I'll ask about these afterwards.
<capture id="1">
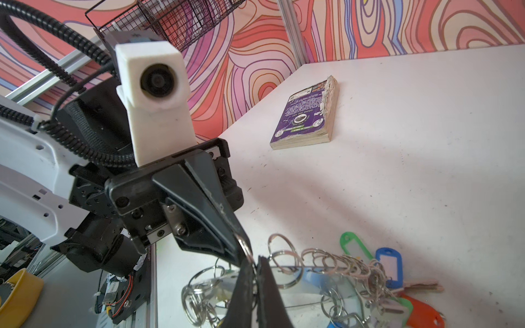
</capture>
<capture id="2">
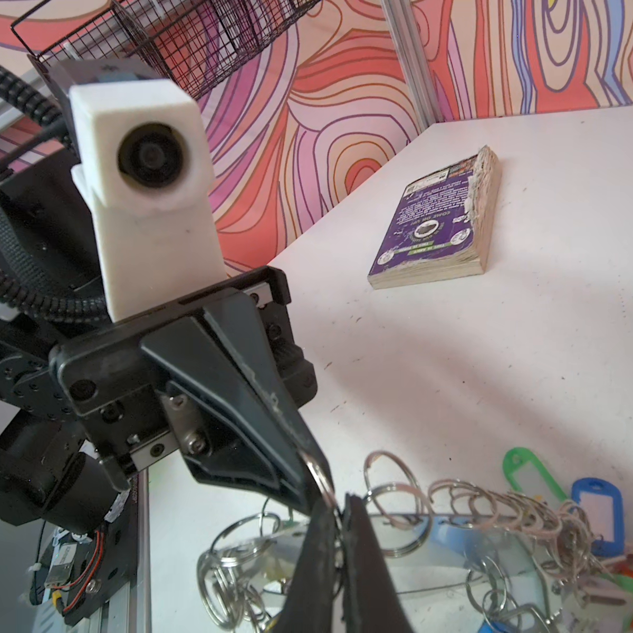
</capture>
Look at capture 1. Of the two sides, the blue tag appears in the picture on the right.
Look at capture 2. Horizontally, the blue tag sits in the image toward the right.
